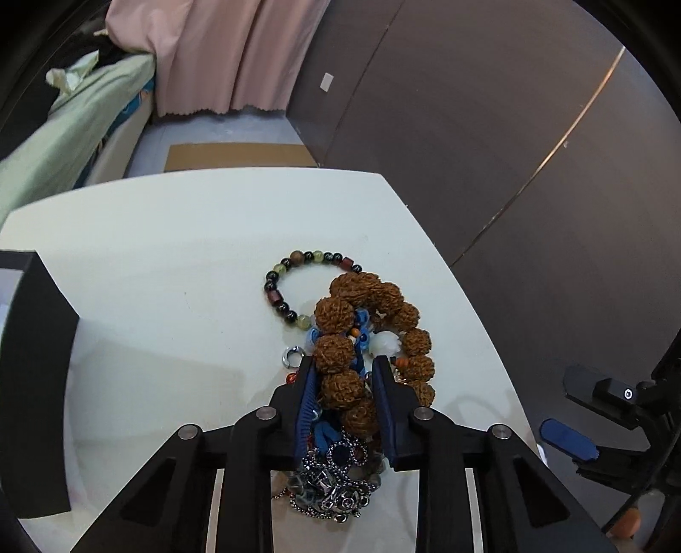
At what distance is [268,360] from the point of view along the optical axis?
129mm

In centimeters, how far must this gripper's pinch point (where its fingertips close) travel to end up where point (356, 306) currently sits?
3.1

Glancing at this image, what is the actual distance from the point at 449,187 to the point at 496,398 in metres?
0.542

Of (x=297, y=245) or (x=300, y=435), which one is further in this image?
(x=297, y=245)

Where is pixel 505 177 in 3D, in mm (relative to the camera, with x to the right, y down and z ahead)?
(341, -247, 429)

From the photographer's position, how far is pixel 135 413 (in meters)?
0.086

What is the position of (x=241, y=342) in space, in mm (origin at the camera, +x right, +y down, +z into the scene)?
(-53, 24, 129)

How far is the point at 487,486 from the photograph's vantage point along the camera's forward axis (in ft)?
0.162

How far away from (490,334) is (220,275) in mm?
572

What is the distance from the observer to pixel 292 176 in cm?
22.2

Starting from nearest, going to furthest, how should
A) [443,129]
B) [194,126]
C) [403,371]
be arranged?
[403,371] < [443,129] < [194,126]

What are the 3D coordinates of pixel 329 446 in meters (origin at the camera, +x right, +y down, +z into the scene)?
(-0.006, 0.068, 0.105)

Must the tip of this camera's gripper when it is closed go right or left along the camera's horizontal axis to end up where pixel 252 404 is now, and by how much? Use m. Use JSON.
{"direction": "left", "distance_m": 0.044}

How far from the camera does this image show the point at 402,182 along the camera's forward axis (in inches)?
27.04

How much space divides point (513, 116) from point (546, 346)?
486 millimetres

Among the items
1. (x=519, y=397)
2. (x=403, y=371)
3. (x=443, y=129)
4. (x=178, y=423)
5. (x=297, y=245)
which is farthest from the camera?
(x=443, y=129)

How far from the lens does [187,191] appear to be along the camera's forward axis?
0.170 meters

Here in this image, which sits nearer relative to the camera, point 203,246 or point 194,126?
point 203,246

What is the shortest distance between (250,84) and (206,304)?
4.863 feet

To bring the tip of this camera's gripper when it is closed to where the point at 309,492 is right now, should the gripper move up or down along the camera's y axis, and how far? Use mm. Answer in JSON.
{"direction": "down", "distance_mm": 53}

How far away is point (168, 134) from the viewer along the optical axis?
0.878m

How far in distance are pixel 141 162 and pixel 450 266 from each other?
3.941ft

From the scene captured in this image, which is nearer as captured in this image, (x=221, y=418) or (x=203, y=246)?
(x=221, y=418)

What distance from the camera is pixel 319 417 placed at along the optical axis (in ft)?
0.359

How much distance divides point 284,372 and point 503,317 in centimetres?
52.8

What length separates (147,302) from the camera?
117 mm

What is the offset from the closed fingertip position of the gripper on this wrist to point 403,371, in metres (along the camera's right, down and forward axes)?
(0.035, 0.009, 0.013)
